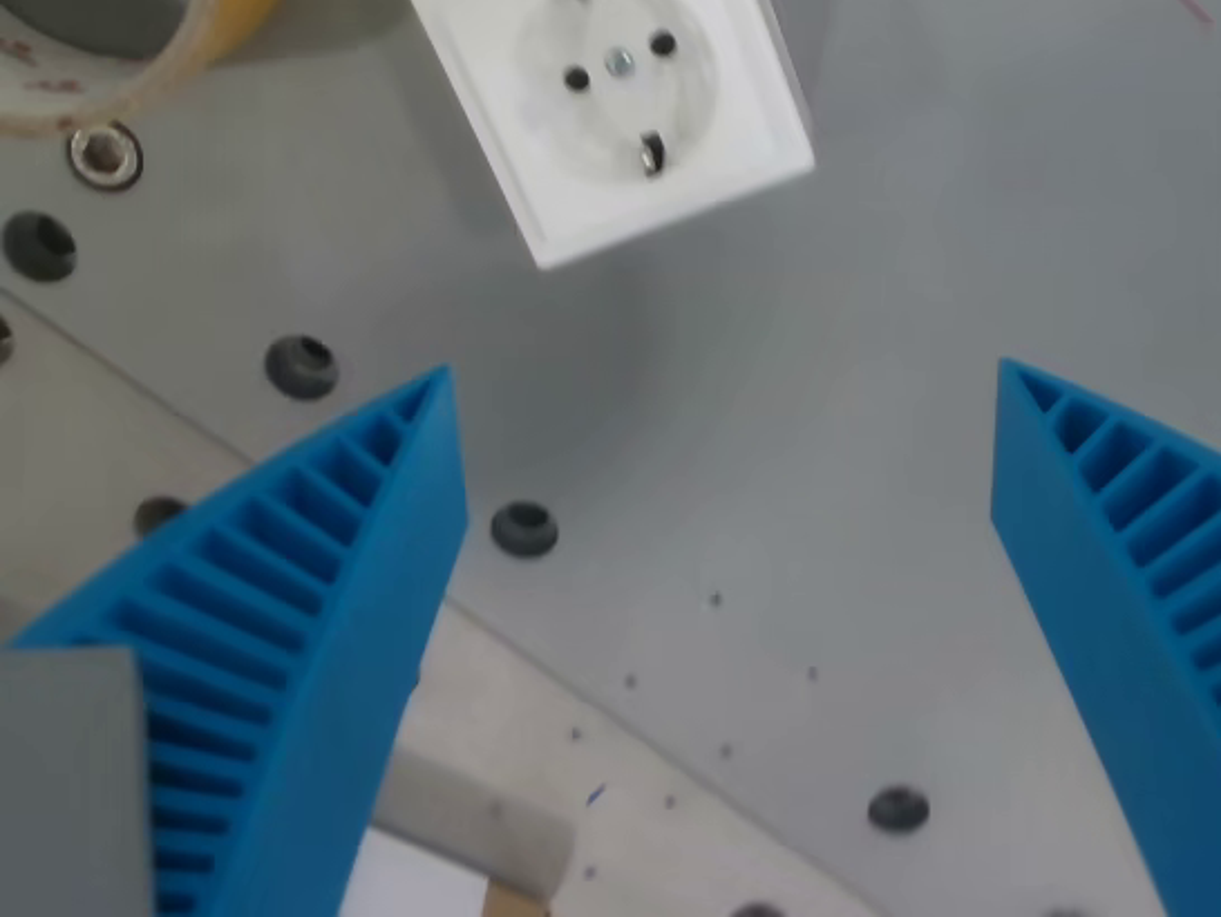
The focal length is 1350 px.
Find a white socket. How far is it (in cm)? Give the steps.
Pixel: (604, 32)
Edges: (468, 116), (767, 2)
Size in the image = sqrt((767 - 468)^2 + (116 - 2)^2) = 320 px
True size ≈ 6.2 cm
Depth = focal length * true size / size in the image = 1350 * 6.2 / 320 = 26.2 cm
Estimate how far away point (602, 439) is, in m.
0.348
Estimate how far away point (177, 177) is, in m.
0.320
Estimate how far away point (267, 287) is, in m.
0.331
